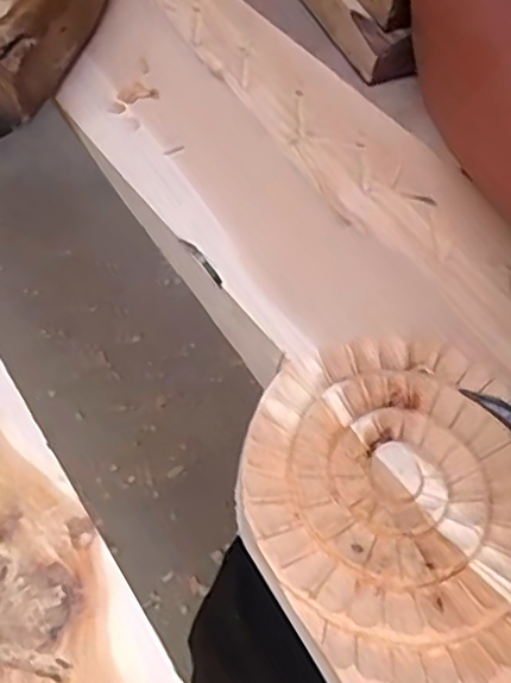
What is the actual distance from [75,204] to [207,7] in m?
0.787

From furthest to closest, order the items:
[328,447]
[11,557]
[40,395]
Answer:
[40,395] → [328,447] → [11,557]

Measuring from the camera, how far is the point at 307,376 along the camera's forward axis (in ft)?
0.927

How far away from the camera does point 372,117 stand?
346 millimetres

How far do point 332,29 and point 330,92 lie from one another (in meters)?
1.085

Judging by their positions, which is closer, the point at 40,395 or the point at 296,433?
the point at 296,433

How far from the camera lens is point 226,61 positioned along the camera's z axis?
14.56 inches

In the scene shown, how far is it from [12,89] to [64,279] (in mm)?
723

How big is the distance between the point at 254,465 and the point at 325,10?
1269 millimetres

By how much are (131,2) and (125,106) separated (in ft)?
0.288

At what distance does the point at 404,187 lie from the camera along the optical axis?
1.080ft

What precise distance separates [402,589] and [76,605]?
0.107m

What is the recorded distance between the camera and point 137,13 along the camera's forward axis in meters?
0.387

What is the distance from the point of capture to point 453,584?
9.76 inches

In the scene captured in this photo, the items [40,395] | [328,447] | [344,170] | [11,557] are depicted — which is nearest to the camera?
[11,557]

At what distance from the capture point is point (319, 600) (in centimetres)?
24.1

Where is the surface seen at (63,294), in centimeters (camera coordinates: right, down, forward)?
(-27.4, -6.7, 100.0)

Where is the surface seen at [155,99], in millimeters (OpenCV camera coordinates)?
(-51, -123, 352)

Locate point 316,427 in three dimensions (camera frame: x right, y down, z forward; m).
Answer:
(0.023, 0.032, 0.272)

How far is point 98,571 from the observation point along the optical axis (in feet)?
0.780

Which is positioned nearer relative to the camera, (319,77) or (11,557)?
(11,557)

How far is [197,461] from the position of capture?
89.4 cm

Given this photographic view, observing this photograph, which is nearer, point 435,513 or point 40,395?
point 435,513
